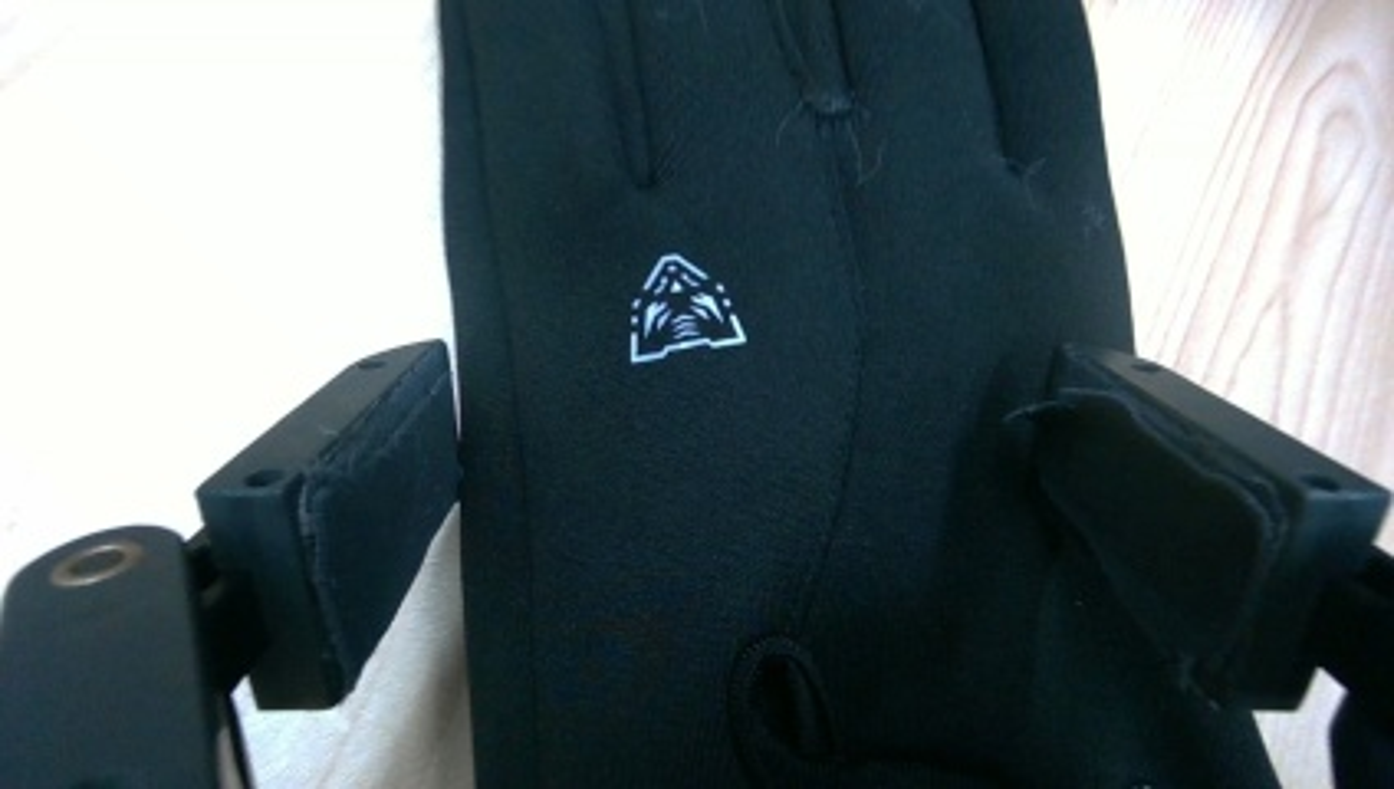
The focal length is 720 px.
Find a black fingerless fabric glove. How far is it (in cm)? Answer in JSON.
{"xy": [780, 228], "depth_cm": 11.2}
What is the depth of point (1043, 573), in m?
0.100
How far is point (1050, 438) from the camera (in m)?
0.097
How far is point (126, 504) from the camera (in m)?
0.100
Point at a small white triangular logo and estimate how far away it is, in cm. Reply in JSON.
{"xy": [685, 320], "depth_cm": 10.4}
